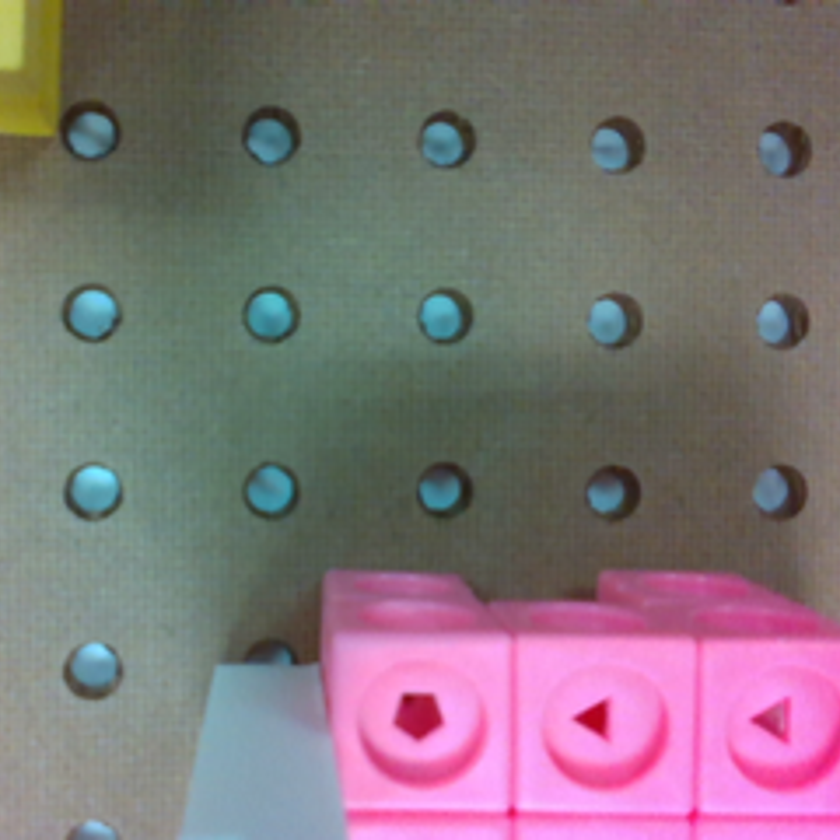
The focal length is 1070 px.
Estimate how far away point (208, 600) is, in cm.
15.5
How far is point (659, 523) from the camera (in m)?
0.16
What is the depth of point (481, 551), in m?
0.16
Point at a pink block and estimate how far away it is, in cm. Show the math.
Position in the image: (603, 680)
Edge pixels: (516, 708), (694, 708)
Size in pixels = 694 - 516 = 178 px
Real size ~ 2.0 cm
Distance from the camera = focal length * real size / size in pixels = 1070 * 2.0 / 178 = 12.0 cm
